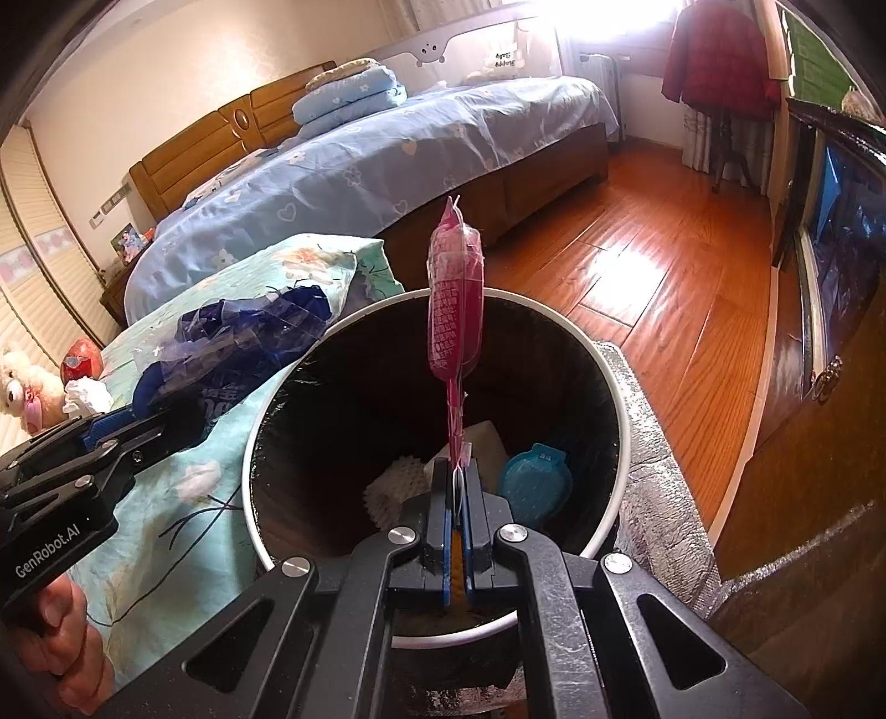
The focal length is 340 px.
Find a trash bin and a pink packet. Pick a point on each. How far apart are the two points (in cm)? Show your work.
Trash bin: pixel (361, 402), depth ~ 23.9 cm
Pink packet: pixel (457, 253), depth ~ 8.9 cm
Gap across the image ~ 8.3 cm
Depth gap = 23.9 - 8.9 = 15.0 cm
Total distance = sqrt(gap across the image**2 + depth gap**2) = sqrt(8.3**2 + 15.0**2) = 17.1 cm
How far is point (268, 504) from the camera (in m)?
0.159
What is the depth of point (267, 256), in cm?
30.0
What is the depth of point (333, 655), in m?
0.042
